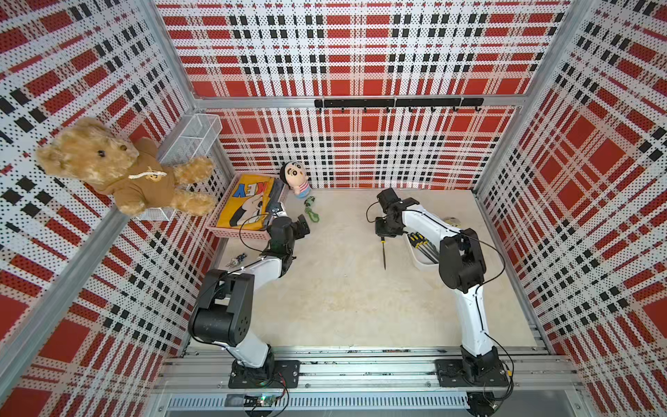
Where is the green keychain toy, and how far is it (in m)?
(314, 217), 1.140 m
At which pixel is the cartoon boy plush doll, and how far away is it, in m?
(295, 174), 1.103 m
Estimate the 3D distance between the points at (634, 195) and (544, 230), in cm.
29.0
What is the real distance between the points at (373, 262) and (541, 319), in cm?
61.2
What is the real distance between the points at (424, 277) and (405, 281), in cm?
7.6
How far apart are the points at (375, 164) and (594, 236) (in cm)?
79.8
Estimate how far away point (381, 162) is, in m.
1.185
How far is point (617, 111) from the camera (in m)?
0.633
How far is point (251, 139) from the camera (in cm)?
106.6
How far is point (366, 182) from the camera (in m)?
1.275
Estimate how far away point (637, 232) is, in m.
0.591
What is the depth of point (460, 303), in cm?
61.6
